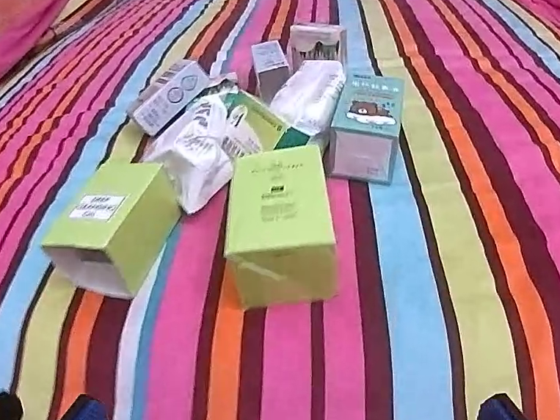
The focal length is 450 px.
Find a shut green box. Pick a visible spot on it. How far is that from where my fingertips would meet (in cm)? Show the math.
Where the fingertips would meet: at (298, 396), depth ≈ 12.9 cm
Shut green box: at (280, 229), depth ≈ 22.7 cm
Ahead = object depth − fingertip depth = 22.7 − 12.9 = 9.8 cm
Right of the fingertips ≈ -0.8 cm
Down from the fingertips ≈ -5.8 cm
Distance = √(ahead² + right² + down²) = √(9.8² + (-0.8)² + (-5.8)²) = 11.4 cm
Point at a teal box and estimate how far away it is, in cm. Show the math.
Position in the image: (366, 130)
Edge pixels: (330, 122), (399, 133)
Apparent span = √((399 − 330)² + (133 − 122)²) = 70 px
Physical span ≈ 4.6 cm
Distance = focal length × physical span ÷ apparent span = 450 × 4.6 ÷ 70 = 29.6 cm
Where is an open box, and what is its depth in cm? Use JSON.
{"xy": [111, 225], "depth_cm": 24.6}
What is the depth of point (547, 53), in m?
0.468
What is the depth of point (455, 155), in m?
0.330
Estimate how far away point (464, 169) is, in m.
0.316
